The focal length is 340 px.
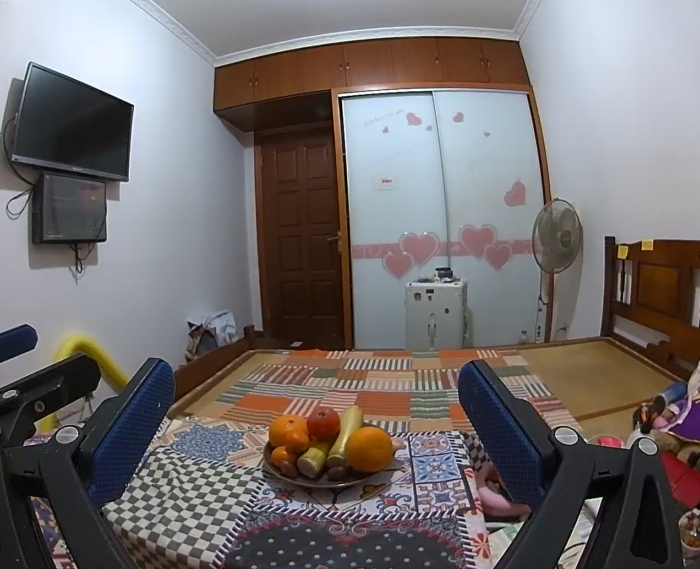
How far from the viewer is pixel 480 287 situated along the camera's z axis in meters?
2.269

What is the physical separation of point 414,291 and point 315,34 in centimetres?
208.1

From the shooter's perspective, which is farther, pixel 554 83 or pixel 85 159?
pixel 554 83

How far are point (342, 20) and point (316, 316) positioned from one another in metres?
2.516

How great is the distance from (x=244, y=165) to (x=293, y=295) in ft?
4.417

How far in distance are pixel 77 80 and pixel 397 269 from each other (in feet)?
7.322

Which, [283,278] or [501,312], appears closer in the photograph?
[501,312]

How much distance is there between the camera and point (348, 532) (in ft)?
1.018

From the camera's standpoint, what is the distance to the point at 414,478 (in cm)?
41.4

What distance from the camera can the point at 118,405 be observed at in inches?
3.12

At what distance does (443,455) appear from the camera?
0.460 m

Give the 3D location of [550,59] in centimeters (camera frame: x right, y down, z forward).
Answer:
(138.0, -143.6, 158.9)

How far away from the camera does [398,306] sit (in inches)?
93.99

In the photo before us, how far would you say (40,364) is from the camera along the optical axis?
3.013 feet

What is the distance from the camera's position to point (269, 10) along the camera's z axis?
1739 mm

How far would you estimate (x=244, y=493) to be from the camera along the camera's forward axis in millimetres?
379

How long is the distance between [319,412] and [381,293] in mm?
1962

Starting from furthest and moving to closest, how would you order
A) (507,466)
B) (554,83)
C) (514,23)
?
(514,23) → (554,83) → (507,466)

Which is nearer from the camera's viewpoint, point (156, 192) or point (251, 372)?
point (251, 372)

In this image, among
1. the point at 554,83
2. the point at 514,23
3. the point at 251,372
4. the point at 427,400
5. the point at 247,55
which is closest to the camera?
the point at 427,400

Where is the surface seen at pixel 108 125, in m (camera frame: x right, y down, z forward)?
(-1.139, -0.762, 1.194)

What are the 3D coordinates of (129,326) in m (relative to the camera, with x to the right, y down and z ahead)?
(-1.150, 0.233, 1.515)

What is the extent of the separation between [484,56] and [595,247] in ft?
5.357
